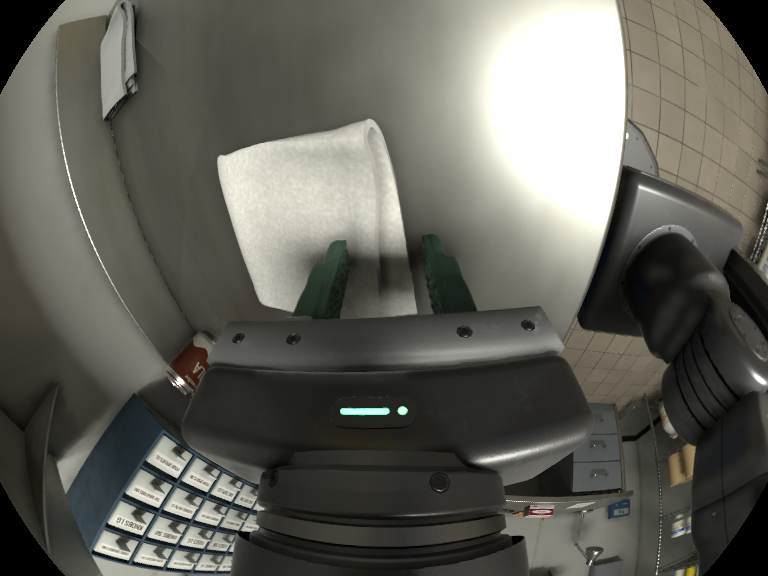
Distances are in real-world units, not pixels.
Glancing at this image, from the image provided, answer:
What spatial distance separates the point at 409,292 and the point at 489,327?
0.10 m

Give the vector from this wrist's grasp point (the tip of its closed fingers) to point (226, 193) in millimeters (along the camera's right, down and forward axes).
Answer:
(-122, -50, 3)

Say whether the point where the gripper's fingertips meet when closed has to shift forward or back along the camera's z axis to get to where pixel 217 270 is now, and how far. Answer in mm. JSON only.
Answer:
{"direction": "forward", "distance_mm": 107}

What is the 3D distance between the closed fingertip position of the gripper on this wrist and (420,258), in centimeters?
2.5

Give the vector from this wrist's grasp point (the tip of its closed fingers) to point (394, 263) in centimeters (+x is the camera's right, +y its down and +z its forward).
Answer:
(0.6, 0.8, -0.3)

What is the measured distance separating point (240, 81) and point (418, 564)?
0.24m

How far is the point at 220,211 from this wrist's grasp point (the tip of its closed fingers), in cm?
17.3

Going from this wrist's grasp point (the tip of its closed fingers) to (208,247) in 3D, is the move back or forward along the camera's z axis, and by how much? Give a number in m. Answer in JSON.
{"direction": "forward", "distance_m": 0.088}

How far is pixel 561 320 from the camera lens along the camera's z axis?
156mm

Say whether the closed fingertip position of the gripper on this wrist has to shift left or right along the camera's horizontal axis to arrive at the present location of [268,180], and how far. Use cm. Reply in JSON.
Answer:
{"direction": "left", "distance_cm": 7.6}

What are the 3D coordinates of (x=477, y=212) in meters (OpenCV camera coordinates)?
(0.054, -0.043, 0.138)

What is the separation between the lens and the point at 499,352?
63 millimetres

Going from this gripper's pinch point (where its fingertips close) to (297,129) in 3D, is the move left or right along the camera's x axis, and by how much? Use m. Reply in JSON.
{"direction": "left", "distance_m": 0.057}

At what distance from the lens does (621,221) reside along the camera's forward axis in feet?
0.73

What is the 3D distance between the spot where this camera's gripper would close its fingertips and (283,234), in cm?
7.4

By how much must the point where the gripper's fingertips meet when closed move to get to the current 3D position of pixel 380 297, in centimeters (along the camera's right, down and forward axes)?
(-0.3, 3.0, 1.1)

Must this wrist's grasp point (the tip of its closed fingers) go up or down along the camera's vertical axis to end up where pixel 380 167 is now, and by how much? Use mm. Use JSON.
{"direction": "up", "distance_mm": 39}

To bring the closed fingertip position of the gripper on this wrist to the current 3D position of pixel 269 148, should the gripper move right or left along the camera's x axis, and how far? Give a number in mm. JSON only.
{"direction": "left", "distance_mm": 68}

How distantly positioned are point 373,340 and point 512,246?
113 millimetres

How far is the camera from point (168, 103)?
14.8 cm
